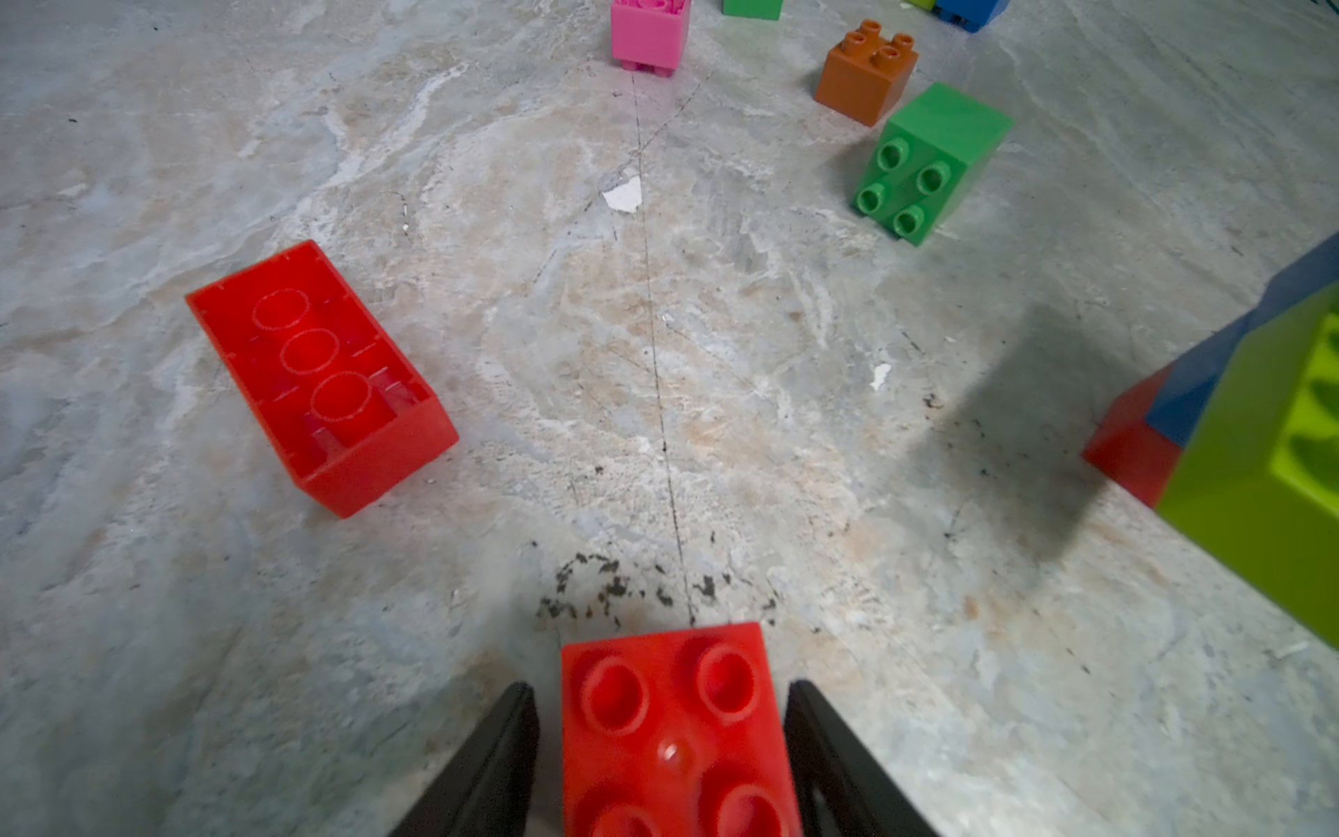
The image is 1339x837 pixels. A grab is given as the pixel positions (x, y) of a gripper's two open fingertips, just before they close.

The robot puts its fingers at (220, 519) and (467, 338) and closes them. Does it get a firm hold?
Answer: Yes

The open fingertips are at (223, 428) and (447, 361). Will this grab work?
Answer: Yes

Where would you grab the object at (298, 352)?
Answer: [[222, 452], [432, 331]]

